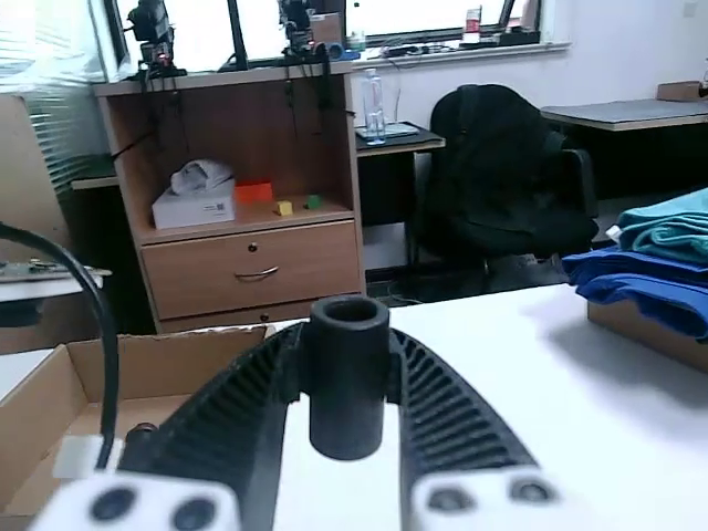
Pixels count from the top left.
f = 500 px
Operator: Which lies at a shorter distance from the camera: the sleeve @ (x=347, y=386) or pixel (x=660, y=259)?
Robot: sleeve @ (x=347, y=386)
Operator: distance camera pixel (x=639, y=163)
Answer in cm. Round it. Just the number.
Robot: 153
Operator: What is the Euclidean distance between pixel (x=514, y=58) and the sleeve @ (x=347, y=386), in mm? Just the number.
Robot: 1645
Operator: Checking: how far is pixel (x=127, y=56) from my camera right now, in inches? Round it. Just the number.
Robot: 54
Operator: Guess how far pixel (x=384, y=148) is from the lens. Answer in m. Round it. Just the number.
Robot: 1.25
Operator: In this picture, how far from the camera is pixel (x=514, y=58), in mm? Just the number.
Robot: 1548
